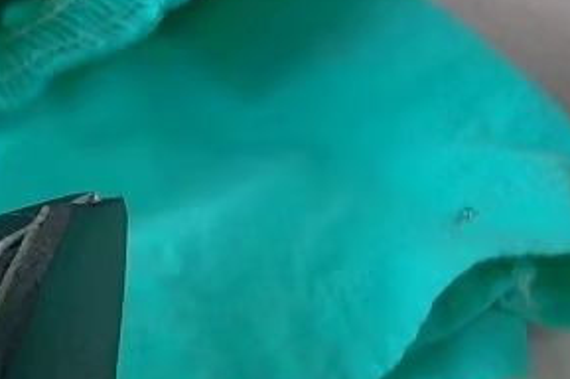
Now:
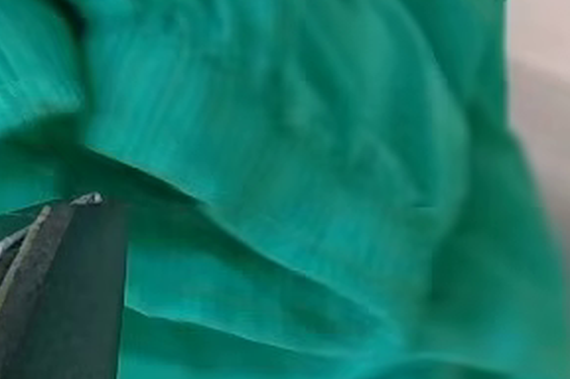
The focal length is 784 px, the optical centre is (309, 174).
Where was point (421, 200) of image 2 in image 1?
moved
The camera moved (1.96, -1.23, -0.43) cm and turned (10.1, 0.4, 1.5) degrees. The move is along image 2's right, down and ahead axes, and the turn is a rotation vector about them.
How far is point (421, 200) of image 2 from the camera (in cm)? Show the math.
Same point in image 1: it moved, so can't triangulate
Estimated depth ≈ 18.1 cm
